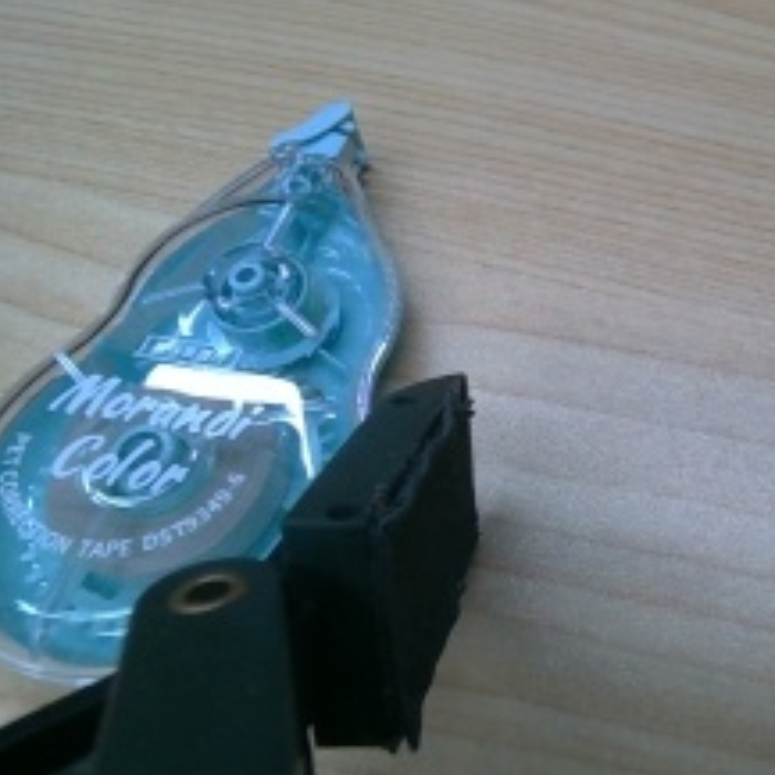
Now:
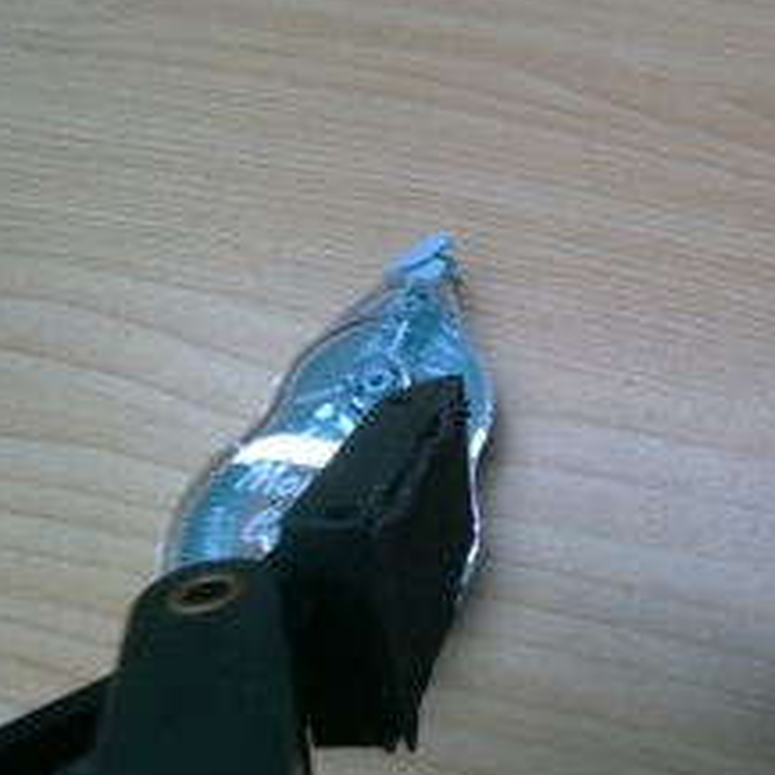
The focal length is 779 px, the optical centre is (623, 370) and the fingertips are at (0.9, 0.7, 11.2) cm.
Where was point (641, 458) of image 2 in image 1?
[586, 375]
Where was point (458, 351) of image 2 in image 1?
[365, 250]
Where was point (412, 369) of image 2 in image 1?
[297, 266]
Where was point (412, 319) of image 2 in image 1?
[298, 202]
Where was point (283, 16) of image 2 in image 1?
out of view
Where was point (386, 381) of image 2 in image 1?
[258, 277]
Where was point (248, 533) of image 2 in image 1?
[59, 466]
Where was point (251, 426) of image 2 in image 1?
[82, 334]
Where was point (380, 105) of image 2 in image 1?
out of view
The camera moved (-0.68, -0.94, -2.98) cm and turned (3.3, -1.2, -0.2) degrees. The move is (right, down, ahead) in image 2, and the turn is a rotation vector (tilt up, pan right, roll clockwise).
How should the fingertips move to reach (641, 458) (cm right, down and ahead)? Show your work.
In image 1: (586, 375)
Lens distortion: small
With the camera's turn undone = (586, 375) rotated by (-3.3, 1.2, 0.2) degrees = (602, 420)
Shift in x = 602 - 641 = -39 px
Pixels from centre = 602 - 623 = -21 px
Depth = (focal length · move right - pixels from centre · move ahead) / shift = (779 · (-0.68) - (-21) · (-2.98)) / (-39) = (-529.72 - 62.58) / (-39) = -592.3 / (-39) = 15.2 cm
Right of the camera = (x - centre x) · depth / focal length = (641 - 623) · 15.2 / 779 = 0.4 cm
Down from the camera = (y - centre y) · depth / focal length = (458 - 370) · 15.2 / 779 = 1.7 cm
Offset = (right, down, depth) - fingertips = (0.4, 1.7, 15.2) - (0.9, 0.7, 11.2) = (-0.5, 1.0, 4.0) cm
Would the fingertips close on that exact spot? no
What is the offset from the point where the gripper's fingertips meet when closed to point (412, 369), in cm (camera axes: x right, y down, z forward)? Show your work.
In image 1: (297, 266)
Lens distortion: small
With the camera's turn undone = (297, 266) rotated by (-3.3, 1.2, 0.2) degrees = (318, 311)
Shift in x = 318 - 412 = -94 px
Pixels from centre = 318 - 623 = -305 px
Depth = (focal length · move right - pixels from centre · move ahead) / shift = (779 · (-0.68) - (-305) · (-2.98)) / (-94) = (-529.72 - 908.9) / (-94) = -1438.62 / (-94) = 15.3 cm
Right of the camera = (x - centre x) · depth / focal length = (412 - 623) · 15.3 / 779 = -4.1 cm
Down from the camera = (y - centre y) · depth / focal length = (369 - 370) · 15.3 / 779 = 0.0 cm
Offset = (right, down, depth) - fingertips = (-4.1, 0.0, 15.3) - (0.9, 0.7, 11.2) = (-5.0, -0.7, 4.1) cm
Would the fingertips close on that exact spot? no
